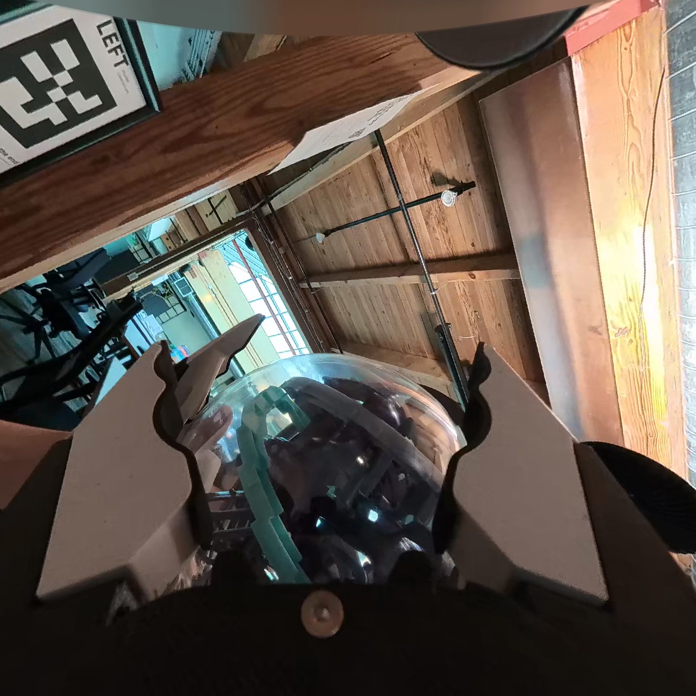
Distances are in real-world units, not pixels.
From point (625, 62), how far is point (565, 605)? Tell me briefly. Straight line: 2030 mm.
Compute the depth of point (453, 147) in camera coordinates. Tell me briefly. Depth: 2814 mm.
How far is point (625, 62) from me, looking through this camera? Tell me briefly. Roughly 1462 mm.
Report the depth value at point (313, 547). Tell me briefly. 137 mm from the camera.
